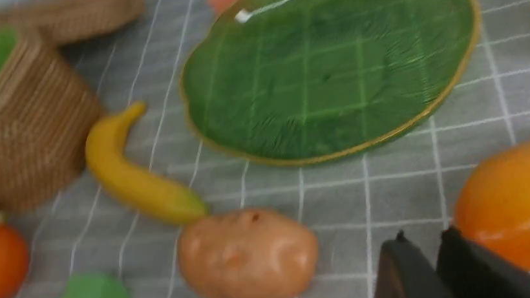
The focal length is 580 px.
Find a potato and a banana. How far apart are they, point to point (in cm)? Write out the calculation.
Potato: at (248, 249), depth ≈ 36.4 cm
Banana: at (150, 193), depth ≈ 46.7 cm
Difference across the image ≈ 7.4 cm
Depth difference = 46.7 − 36.4 = 10.3 cm
Total distance = √(difference across the image² + depth difference²) = √(7.4² + 10.3²) = 12.7 cm
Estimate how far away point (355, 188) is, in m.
0.425
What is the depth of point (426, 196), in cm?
39.6
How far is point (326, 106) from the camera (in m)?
0.488
